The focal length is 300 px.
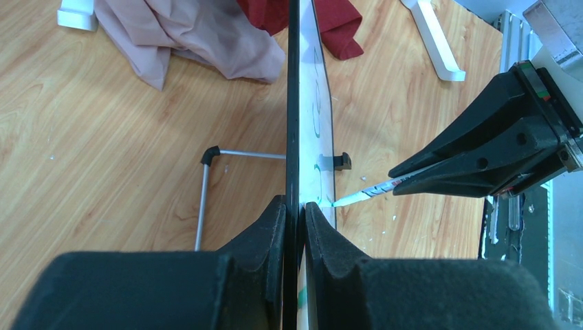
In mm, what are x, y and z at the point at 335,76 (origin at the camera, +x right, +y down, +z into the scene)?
(55, -130, 423)

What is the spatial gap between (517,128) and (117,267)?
0.726 ft

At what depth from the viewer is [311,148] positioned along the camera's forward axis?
6.79 inches

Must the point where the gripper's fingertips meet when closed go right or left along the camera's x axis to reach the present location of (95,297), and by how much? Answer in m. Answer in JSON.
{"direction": "left", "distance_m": 0.021}

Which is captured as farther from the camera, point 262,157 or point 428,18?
point 428,18

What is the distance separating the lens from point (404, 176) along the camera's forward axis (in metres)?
0.265

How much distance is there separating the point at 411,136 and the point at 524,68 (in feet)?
0.800

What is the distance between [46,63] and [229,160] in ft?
0.693

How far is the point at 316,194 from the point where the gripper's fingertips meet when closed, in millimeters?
35

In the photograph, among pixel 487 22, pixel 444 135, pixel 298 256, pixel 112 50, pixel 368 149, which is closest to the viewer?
pixel 298 256

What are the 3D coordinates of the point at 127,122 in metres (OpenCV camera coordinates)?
(-0.179, -0.048, 0.312)

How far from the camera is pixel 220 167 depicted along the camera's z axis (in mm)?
329

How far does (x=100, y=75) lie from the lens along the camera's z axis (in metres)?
0.317

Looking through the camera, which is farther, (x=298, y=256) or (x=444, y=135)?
(x=444, y=135)

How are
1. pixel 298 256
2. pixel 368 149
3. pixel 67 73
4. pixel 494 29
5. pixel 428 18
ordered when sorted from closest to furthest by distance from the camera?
pixel 298 256 → pixel 67 73 → pixel 368 149 → pixel 428 18 → pixel 494 29

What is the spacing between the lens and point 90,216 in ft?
0.902

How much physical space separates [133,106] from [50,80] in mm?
81

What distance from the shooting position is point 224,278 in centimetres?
3.3

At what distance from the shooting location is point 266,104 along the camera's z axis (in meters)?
0.373

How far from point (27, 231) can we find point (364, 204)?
0.340m

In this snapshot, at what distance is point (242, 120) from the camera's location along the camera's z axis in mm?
355

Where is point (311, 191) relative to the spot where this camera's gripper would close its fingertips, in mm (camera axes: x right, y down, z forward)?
(9, -6, 12)

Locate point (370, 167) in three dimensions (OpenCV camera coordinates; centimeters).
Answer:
(9.7, -0.1, 39.3)

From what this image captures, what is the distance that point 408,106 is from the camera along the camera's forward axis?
45.0 cm

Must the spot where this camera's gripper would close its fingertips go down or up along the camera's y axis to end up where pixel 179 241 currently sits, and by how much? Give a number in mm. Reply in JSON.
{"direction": "down", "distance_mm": 54}

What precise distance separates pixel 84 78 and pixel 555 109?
41.2 centimetres

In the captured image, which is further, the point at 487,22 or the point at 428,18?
the point at 487,22
